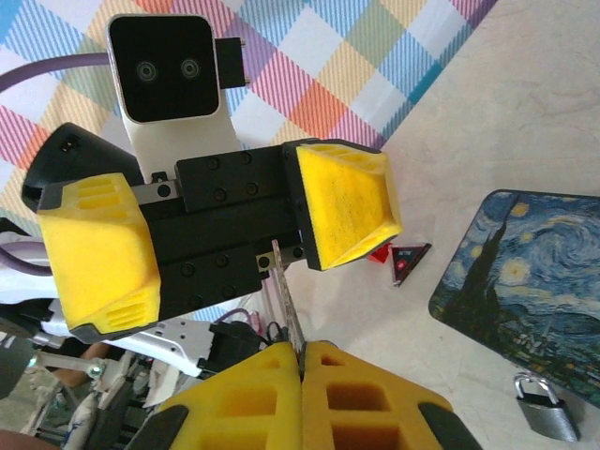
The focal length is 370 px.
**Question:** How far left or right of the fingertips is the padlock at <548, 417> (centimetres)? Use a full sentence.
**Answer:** Compared with the fingertips, the padlock at <548, 417> sits off to the side by 18 centimetres to the right.

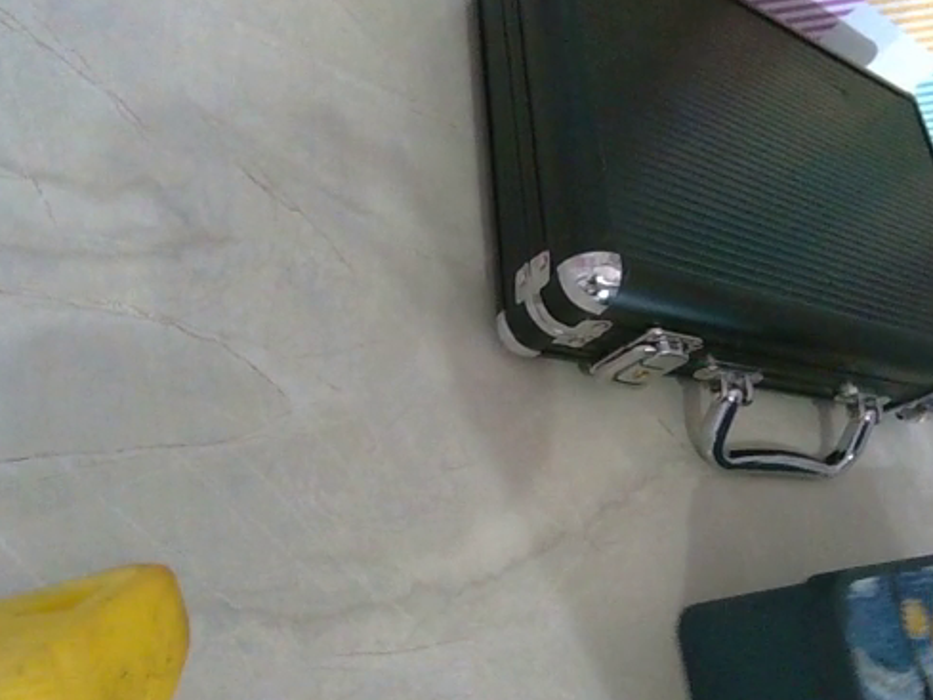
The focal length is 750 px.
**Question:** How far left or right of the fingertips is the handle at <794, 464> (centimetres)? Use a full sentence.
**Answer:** Compared with the fingertips, the handle at <794, 464> sits off to the side by 11 centimetres to the right.

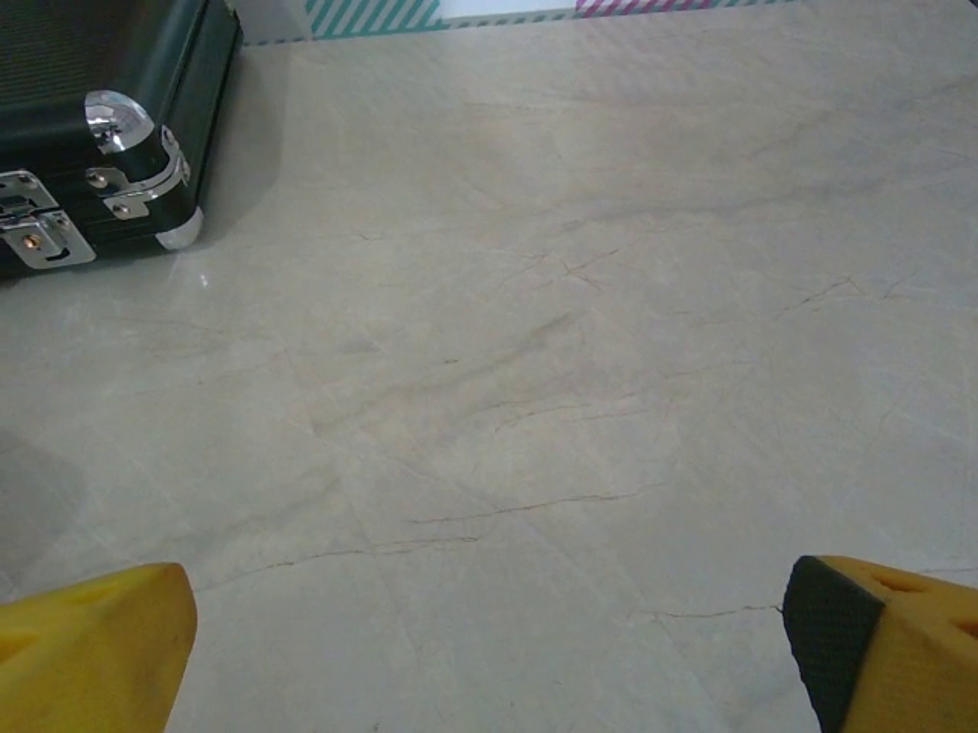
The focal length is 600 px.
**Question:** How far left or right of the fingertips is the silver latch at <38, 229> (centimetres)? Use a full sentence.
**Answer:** Compared with the fingertips, the silver latch at <38, 229> sits off to the side by 17 centimetres to the left.

